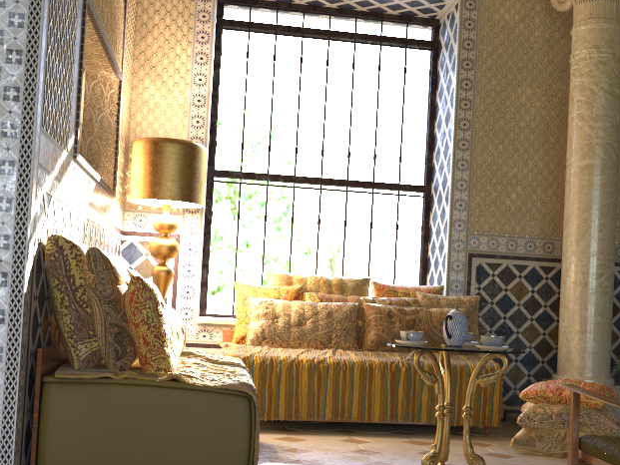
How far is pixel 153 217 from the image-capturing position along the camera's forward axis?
985cm

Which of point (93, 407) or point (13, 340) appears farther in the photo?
point (93, 407)

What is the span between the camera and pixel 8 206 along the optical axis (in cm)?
482

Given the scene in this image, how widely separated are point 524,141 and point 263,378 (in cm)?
431

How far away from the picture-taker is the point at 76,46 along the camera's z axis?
622 centimetres

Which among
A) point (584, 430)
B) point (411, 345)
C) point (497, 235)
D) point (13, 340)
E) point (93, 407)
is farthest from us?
point (497, 235)

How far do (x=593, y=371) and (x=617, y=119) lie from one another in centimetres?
278

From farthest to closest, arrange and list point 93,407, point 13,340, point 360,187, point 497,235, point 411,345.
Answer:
point 360,187 → point 497,235 → point 411,345 → point 93,407 → point 13,340

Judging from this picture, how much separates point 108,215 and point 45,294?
2.96m

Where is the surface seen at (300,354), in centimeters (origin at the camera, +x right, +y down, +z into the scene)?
(-10, 122, 875)

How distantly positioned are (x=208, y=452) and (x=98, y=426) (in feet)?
2.12

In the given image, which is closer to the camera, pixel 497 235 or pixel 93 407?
pixel 93 407

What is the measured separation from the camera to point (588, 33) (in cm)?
966

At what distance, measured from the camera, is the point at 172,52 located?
32.9 feet

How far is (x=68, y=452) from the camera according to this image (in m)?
5.11

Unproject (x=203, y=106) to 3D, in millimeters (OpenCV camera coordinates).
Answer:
(-1178, -1395, 9999)

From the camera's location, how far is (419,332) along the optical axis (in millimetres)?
6755

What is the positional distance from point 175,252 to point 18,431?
4.14 m

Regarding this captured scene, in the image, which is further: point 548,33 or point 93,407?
point 548,33

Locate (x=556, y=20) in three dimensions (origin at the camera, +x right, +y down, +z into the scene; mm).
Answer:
(2945, -2529, 10526)

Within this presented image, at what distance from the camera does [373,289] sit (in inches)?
392

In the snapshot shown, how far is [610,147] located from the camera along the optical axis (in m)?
9.52

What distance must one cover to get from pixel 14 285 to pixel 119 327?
810 mm
